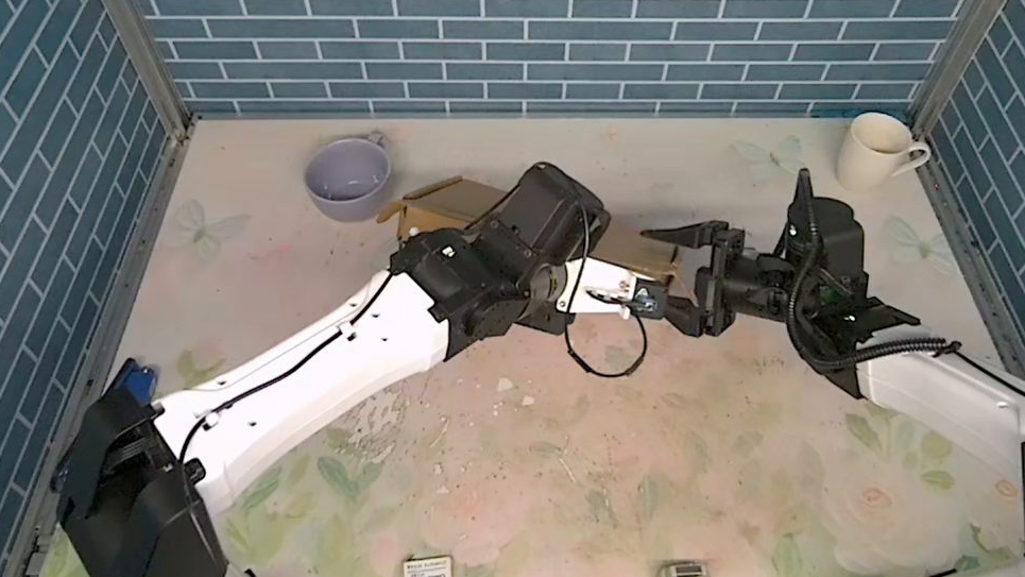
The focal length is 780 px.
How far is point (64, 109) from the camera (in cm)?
98.0
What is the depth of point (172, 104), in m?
1.230
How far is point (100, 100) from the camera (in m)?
1.070
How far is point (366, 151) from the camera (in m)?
1.113
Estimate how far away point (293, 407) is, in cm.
46.8
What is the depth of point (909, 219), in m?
1.122
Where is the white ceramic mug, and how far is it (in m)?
(875, 148), 1.092 m
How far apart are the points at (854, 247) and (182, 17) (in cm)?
94.6
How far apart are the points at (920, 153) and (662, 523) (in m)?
0.628
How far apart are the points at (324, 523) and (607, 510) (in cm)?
30.8
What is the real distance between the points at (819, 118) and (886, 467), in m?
0.580
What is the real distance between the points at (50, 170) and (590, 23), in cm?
73.3
